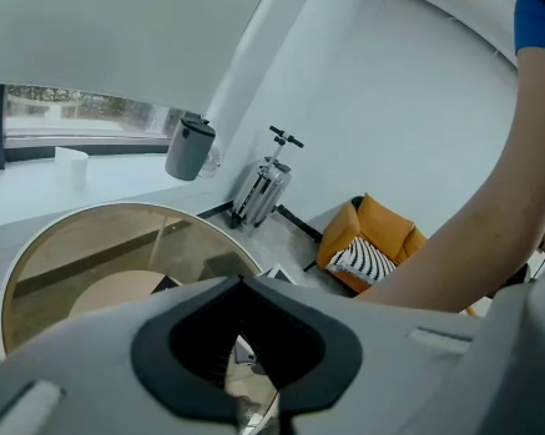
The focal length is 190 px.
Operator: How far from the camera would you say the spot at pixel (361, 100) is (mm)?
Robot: 1555 millimetres.
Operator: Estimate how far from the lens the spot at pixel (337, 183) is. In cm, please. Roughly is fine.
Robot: 188 centimetres.
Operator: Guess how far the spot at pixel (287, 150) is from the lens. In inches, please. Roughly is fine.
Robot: 73 inches.
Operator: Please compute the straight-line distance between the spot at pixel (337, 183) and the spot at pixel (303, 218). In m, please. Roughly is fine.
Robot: 0.52 metres.
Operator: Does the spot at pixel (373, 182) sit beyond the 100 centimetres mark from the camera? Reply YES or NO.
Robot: YES.
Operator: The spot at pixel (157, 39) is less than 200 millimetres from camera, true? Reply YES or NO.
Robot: NO.
